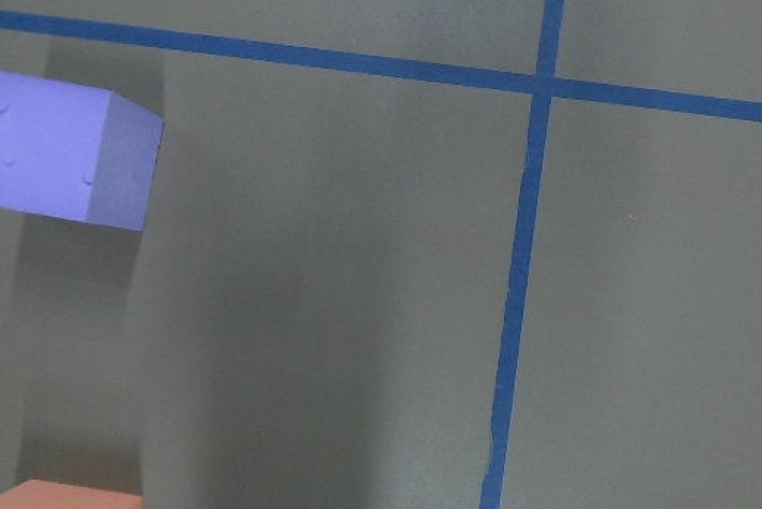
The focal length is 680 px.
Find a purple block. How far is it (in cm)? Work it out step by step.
Pixel: (56, 148)
Edges: (48, 214), (73, 83)
Apparent size = √((73 − 48)² + (214 − 83)²) = 133 px
Physical size ≈ 6.0 cm
Distance = focal length × physical size ÷ apparent size = 680 × 6.0 ÷ 133 = 30.7 cm
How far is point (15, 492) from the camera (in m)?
0.333
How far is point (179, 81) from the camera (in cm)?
36.3
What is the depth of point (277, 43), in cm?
36.3
